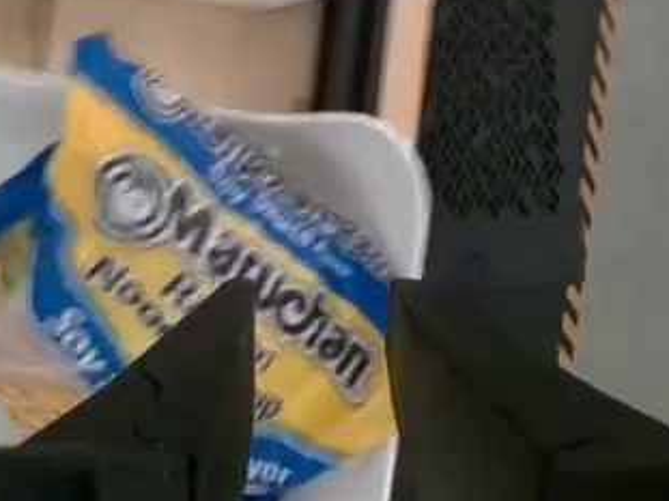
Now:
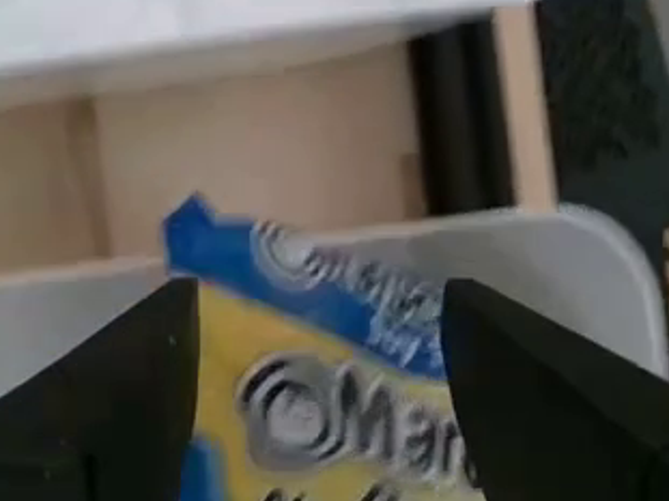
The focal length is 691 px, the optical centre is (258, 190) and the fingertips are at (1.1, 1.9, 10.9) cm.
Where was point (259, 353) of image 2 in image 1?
[118, 145]
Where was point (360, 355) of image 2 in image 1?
[196, 180]
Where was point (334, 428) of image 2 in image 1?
[160, 217]
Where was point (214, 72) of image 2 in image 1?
out of view
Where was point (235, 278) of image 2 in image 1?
[117, 94]
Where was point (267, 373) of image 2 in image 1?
[120, 161]
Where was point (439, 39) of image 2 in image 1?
[346, 4]
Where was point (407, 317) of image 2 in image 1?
[244, 177]
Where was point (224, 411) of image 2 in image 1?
[83, 186]
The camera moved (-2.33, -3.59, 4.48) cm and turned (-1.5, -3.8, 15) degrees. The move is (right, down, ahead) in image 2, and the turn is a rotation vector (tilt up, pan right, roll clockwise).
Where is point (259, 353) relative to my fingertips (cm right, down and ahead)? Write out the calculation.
Same point in image 1: (118, 145)
Lens distortion: small
Corrected for the turn = (118, 145) rotated by (1.5, 3.8, -15) degrees = (155, 159)
Shift in y = 159 - 353 = -194 px
Pixels from centre = 159 - 190 = -31 px
Depth = (focal length · move down - pixels from centre · move ahead) / shift = (691 · (-3.59) - (-31) · 4.48) / (-194) = (-2480.69 - (-138.88)) / (-194) = -2341.81 / (-194) = 12.1 cm
Right of the camera = (x - centre x) · depth / focal length = (259 - 258) · 12.1 / 691 = 0.0 cm
Down from the camera = (y - centre y) · depth / focal length = (353 - 190) · 12.1 / 691 = 2.9 cm
Offset = (right, down, depth) - fingertips = (0.0, 2.9, 12.1) - (1.1, 1.9, 10.9) = (-1.1, 1.0, 1.2) cm
If I closed now, would that point be between the fingertips? maybe
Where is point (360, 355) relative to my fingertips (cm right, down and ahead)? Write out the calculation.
Same point in image 1: (196, 180)
Lens distortion: small
Corrected for the turn = (196, 180) rotated by (1.5, 3.8, -15) degrees = (239, 173)
Shift in y = 173 - 355 = -182 px
Pixels from centre = 173 - 190 = -17 px
Depth = (focal length · move down - pixels from centre · move ahead) / shift = (691 · (-3.59) - (-17) · 4.48) / (-182) = (-2480.69 - (-76.16)) / (-182) = -2404.53 / (-182) = 13.2 cm
Right of the camera = (x - centre x) · depth / focal length = (360 - 258) · 13.2 / 691 = 1.9 cm
Down from the camera = (y - centre y) · depth / focal length = (355 - 190) · 13.2 / 691 = 3.2 cm
Offset = (right, down, depth) - fingertips = (1.9, 3.2, 13.2) - (1.1, 1.9, 10.9) = (0.8, 1.3, 2.3) cm
If I closed now, would that point be between the fingertips? no
